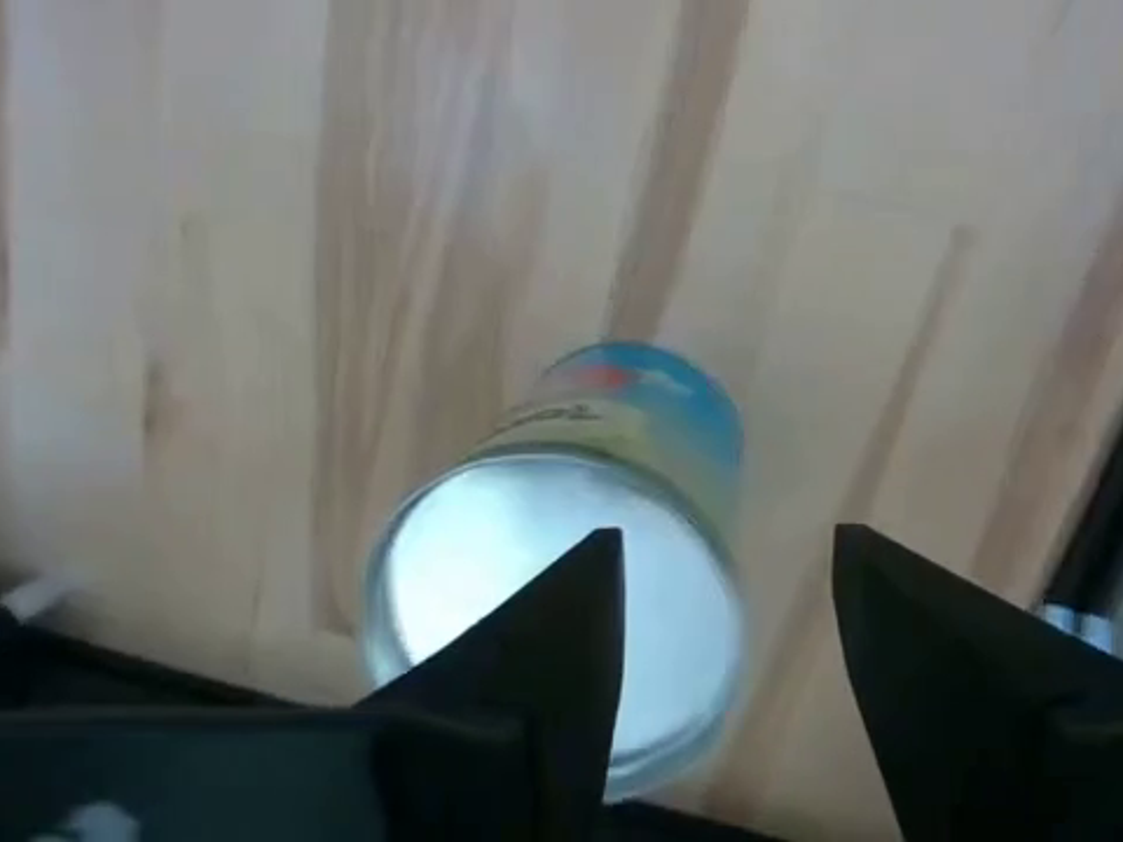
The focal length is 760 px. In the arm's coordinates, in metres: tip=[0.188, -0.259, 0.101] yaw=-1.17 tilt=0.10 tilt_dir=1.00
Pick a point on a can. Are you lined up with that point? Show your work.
Can: pixel (611, 454)
Spot straight below the gripper: (723, 481)
Offset right in the image ≈ -0.019 m
Offset up in the image ≈ 0.008 m
Image right, in the arm's axes = (cos(yaw), sin(yaw)) = (cos(-1.17), sin(-1.17)) = (0.390, -0.921)
Image up, in the arm's axes = (-sin(yaw), cos(yaw)) = (0.921, 0.390)
Move = offset right * image right + offset up * image up = -0.019 * (0.390, -0.921) + 0.008 * (0.921, 0.390) = (0.000, 0.021) m
New position = tip + move = (0.188, -0.259) + (0.000, 0.021) = (0.188, -0.238) m
Distance to move = sqrt(0.000^2 + 0.021^2) = 0.021 m
Lined up (within 0.02 m)? 0.021 >= 0.02, so no
